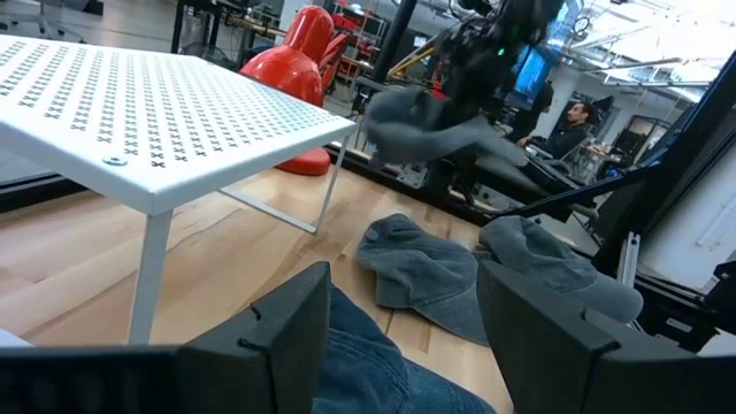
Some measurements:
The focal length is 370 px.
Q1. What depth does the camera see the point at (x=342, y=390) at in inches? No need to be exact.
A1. 10

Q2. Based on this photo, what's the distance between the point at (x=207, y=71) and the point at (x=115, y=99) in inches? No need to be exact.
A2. 8

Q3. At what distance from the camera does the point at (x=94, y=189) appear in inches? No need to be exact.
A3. 7

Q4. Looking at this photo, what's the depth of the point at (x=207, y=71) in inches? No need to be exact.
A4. 17

